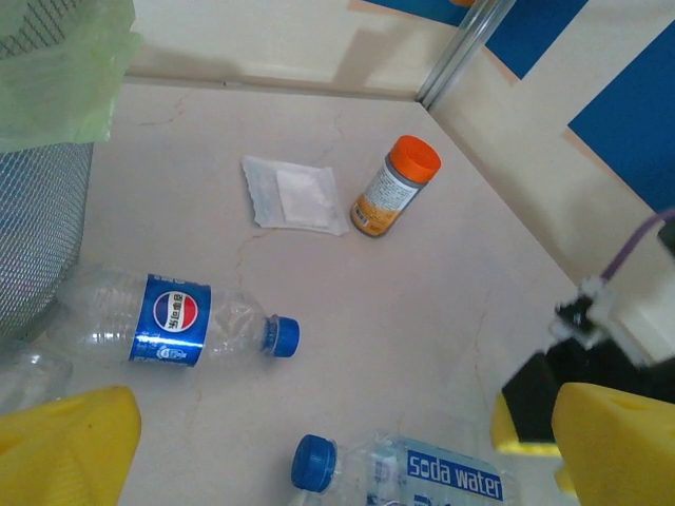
### How far is the blue-capped bottle located at (x=118, y=315) beyond where the jaws currently end, along the gripper axis? Reply in plain English.
5.3 inches.

### distance from fingertips to the orange-capped jar located at (x=411, y=166)? Reply in plain English.
About 13.3 inches from the orange-capped jar located at (x=411, y=166).

### Which direction and how far sideways to align the fingertips with the blue-capped bottle located at (x=118, y=315)? Reply in plain English.
Approximately 5.2 inches to the left.

